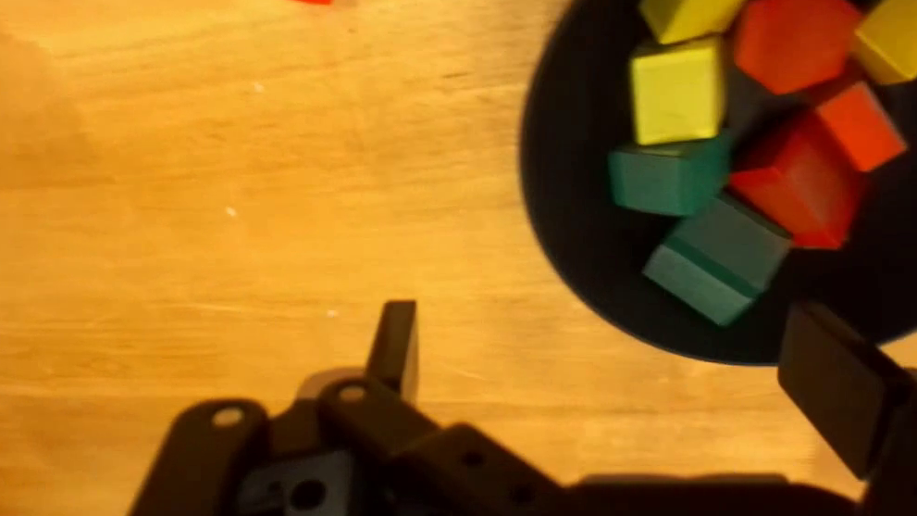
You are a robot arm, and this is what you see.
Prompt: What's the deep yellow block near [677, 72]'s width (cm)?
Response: About 3.1 centimetres.

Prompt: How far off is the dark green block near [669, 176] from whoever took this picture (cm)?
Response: About 25.3 centimetres.

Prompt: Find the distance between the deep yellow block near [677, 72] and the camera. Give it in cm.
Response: About 23.9 centimetres.

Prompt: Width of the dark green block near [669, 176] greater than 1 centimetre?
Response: Yes.

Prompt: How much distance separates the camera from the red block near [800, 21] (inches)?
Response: About 8.8 inches.

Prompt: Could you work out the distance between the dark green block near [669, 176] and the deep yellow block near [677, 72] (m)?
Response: About 0.037 metres.

